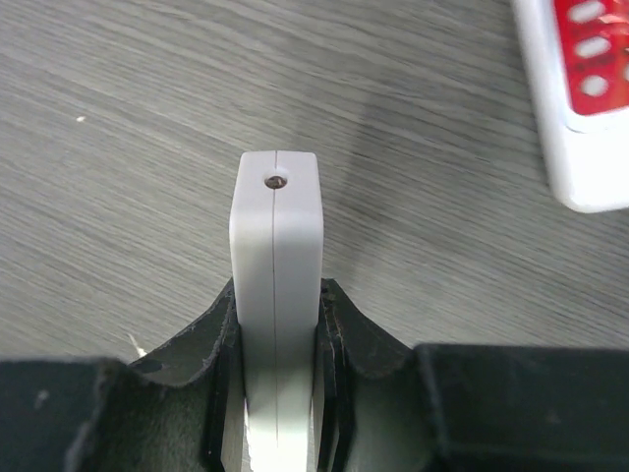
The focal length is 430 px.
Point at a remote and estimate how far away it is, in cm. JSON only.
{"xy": [275, 237], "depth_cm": 8.6}
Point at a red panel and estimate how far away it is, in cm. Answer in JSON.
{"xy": [625, 88], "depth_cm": 11.3}
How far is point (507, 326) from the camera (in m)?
0.17
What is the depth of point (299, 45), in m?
0.15
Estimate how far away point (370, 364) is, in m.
0.08
